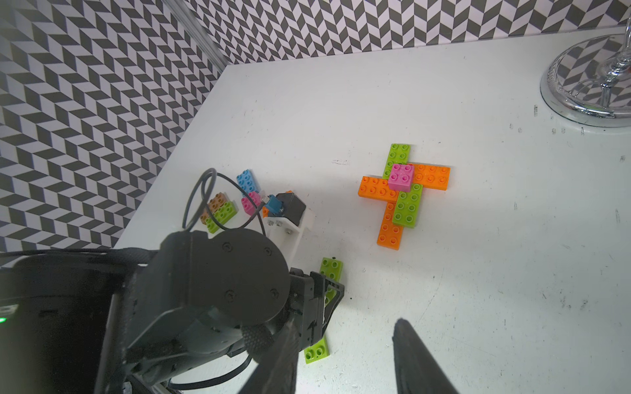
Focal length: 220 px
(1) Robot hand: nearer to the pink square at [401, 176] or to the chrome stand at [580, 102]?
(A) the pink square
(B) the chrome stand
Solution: A
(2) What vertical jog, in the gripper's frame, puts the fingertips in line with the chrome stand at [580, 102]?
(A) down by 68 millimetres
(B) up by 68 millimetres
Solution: B
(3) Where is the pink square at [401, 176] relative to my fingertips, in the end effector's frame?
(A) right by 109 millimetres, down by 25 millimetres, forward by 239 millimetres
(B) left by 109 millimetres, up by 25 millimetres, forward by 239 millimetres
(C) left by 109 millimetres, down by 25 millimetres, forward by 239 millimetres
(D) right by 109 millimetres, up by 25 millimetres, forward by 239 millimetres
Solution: A
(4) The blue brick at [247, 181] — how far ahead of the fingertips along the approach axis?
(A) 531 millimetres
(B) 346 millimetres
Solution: B
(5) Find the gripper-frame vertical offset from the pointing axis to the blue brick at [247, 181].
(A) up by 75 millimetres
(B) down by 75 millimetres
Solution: B
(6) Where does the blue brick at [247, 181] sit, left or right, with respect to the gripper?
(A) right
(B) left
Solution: B
